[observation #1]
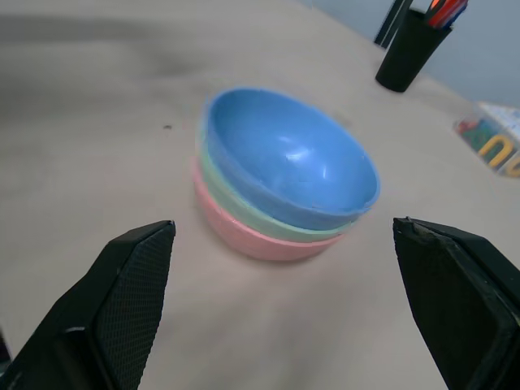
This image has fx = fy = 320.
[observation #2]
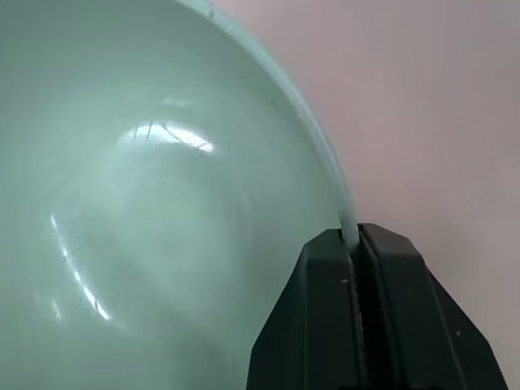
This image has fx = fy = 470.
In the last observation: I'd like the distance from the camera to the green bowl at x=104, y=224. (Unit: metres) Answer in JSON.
{"answer_m": 0.151}
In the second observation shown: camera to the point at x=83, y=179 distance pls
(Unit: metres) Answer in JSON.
{"answer_m": 0.148}
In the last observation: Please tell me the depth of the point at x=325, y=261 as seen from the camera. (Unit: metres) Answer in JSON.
{"answer_m": 0.074}
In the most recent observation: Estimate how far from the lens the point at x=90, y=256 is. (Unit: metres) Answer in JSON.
{"answer_m": 0.154}
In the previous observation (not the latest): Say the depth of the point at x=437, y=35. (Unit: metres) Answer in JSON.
{"answer_m": 0.506}
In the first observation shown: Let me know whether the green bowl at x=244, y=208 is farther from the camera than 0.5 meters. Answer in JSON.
{"answer": false}
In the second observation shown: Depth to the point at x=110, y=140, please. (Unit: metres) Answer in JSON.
{"answer_m": 0.141}
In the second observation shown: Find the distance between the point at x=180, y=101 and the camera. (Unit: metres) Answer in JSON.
{"answer_m": 0.127}
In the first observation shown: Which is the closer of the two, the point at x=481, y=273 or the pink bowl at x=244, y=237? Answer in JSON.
{"answer": "point at x=481, y=273"}
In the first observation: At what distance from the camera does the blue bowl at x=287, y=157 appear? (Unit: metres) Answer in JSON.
{"answer_m": 0.305}
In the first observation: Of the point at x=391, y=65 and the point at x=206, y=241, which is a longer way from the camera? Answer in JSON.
{"answer": "point at x=391, y=65"}
